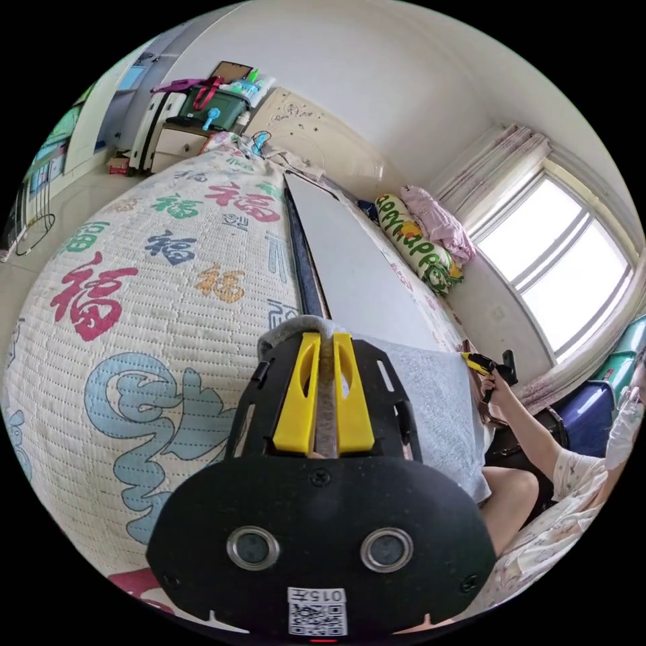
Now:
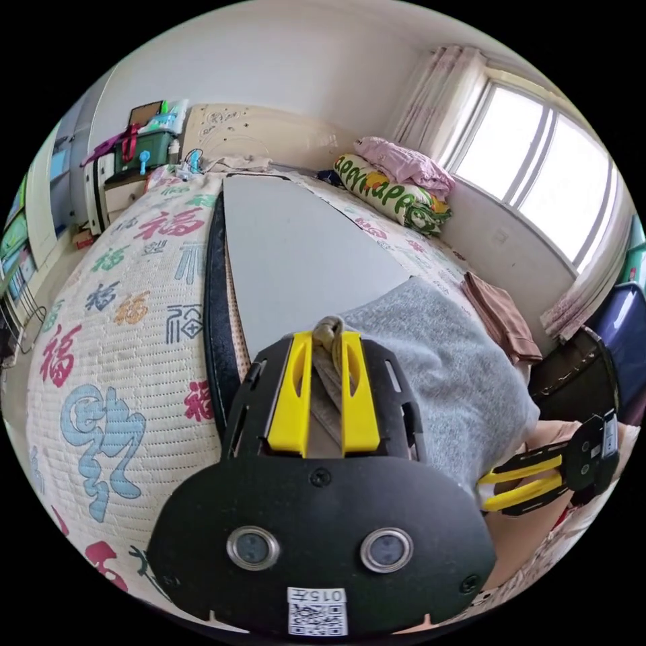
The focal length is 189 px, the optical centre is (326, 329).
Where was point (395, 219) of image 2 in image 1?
[415, 271]
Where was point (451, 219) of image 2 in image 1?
[460, 285]
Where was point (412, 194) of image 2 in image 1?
[438, 254]
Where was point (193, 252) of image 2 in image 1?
[278, 247]
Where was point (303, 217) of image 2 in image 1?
[360, 251]
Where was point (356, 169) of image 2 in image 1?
[396, 213]
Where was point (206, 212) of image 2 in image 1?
[279, 207]
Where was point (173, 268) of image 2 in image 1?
[264, 257]
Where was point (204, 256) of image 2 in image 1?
[290, 257]
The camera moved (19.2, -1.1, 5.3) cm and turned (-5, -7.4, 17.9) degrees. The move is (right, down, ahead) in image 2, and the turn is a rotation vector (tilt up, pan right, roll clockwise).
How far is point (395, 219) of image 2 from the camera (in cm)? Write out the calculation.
In image 1: (415, 271)
Lens distortion: too large to triangulate
Depth by eye: about 120.7 cm
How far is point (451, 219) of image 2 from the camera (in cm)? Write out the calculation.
In image 1: (460, 285)
Lens distortion: too large to triangulate
Depth by eye: about 130.4 cm
